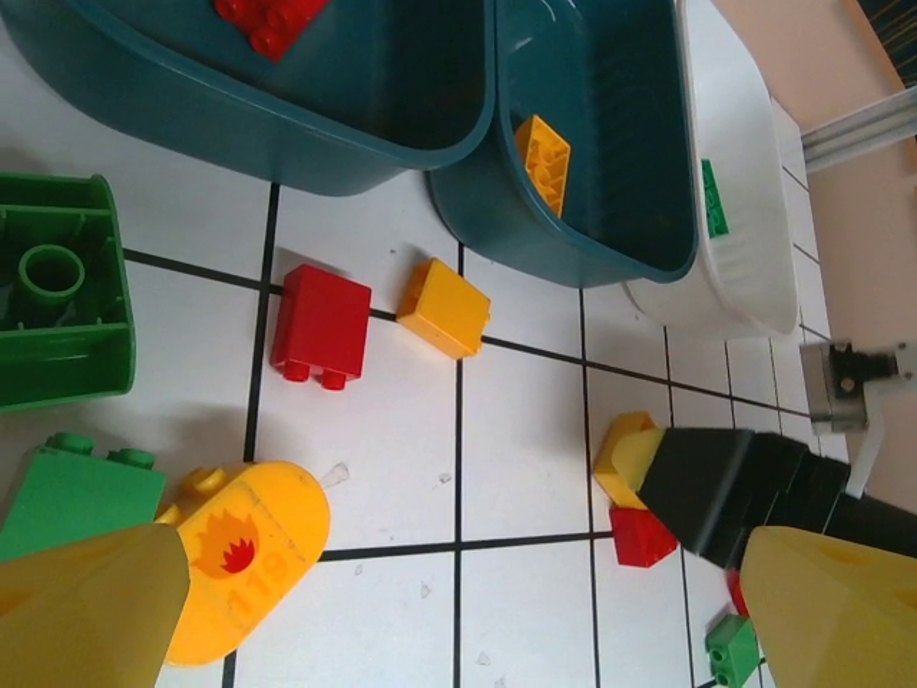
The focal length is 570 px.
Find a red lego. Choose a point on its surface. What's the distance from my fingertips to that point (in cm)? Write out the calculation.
Where the fingertips would meet: at (464, 553), depth ≈ 9.4 cm
Red lego: at (323, 321), depth ≈ 21.5 cm
Ahead = object depth - fingertip depth = 21.5 - 9.4 = 12.1 cm
Right of the fingertips ≈ -5.2 cm
Down from the fingertips ≈ -4.4 cm
Straight-line distance = √(ahead² + right² + down²) = √(12.1² + (-5.2)² + (-4.4)²) = 13.9 cm
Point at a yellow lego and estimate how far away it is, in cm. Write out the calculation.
Location: (444, 308)
Edge pixels: (408, 284), (482, 333)
Apparent size = √((482 - 408)² + (333 - 284)²) = 89 px
Real size ≈ 4.2 cm
Distance from the camera = focal length · real size / apparent size = 570 · 4.2 / 89 = 26.9 cm
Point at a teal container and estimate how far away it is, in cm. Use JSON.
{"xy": [380, 93], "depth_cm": 26.3}
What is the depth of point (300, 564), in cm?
17.6
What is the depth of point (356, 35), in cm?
26.4
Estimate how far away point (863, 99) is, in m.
0.702
